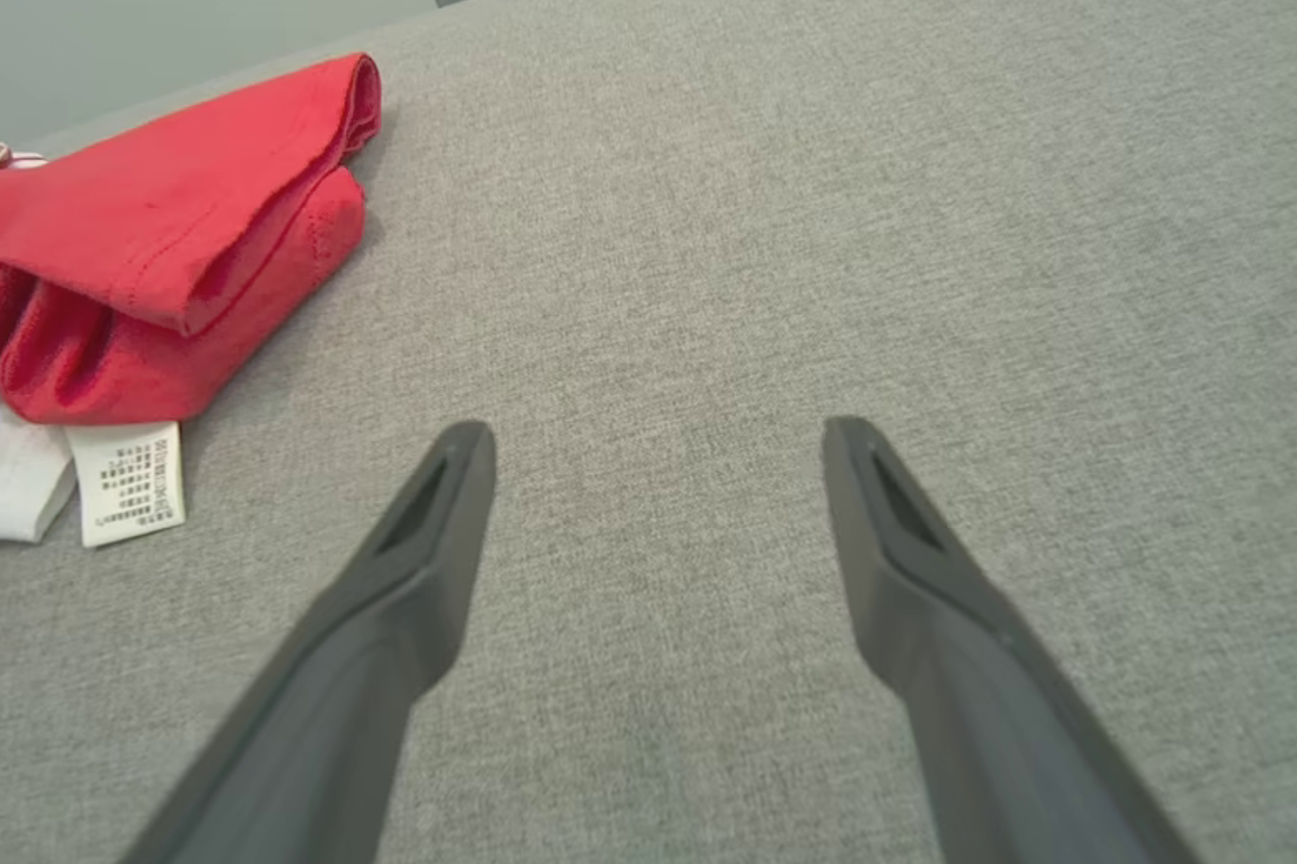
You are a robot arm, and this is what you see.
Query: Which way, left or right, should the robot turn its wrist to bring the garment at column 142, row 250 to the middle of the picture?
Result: left
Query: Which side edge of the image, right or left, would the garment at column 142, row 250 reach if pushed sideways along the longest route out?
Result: right
